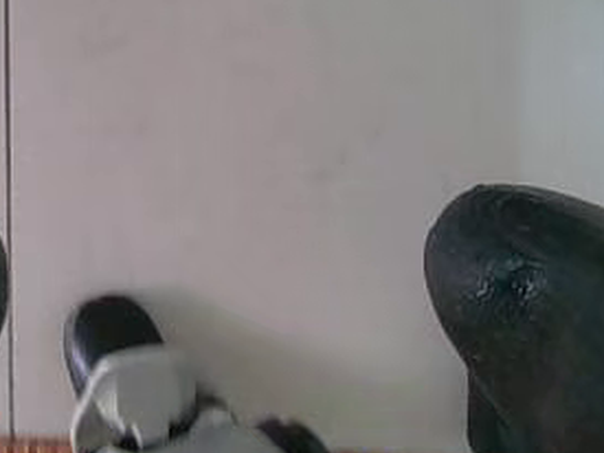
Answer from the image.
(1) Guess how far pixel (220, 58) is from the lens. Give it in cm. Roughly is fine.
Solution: 66 cm
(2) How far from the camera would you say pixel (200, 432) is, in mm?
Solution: 312 mm
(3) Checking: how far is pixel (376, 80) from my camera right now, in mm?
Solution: 692 mm
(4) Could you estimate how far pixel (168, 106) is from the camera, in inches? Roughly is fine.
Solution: 26 in
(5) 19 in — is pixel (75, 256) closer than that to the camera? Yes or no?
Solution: no
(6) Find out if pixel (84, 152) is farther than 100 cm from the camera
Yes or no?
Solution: no
